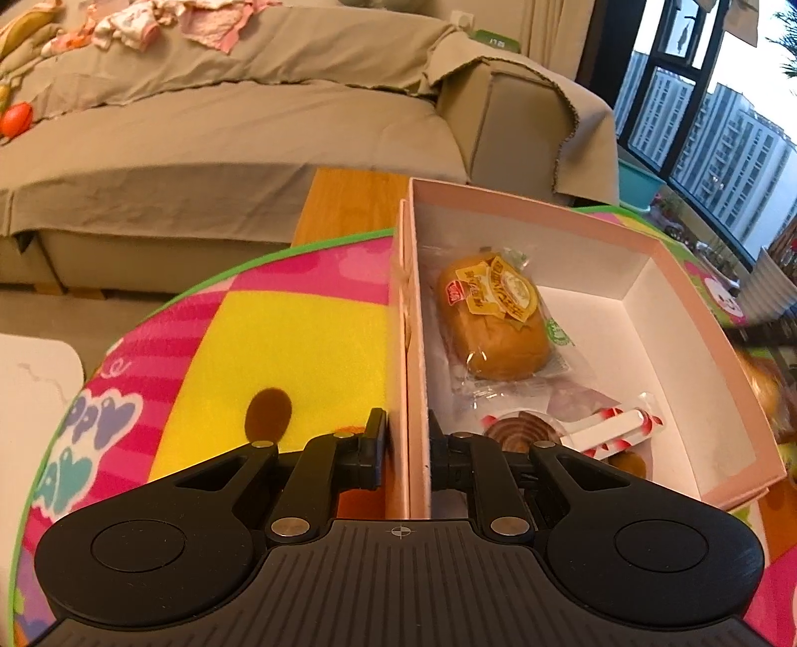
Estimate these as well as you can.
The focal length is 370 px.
Cropping away the upper part of the picture bit by bit, which of the wrapped bun or the wrapped swirl lollipop is the last to remain?
the wrapped swirl lollipop
Zoomed in at the top of this image and scrolling down, which of the wrapped swirl lollipop or the wrapped bun comes into view first?
the wrapped bun
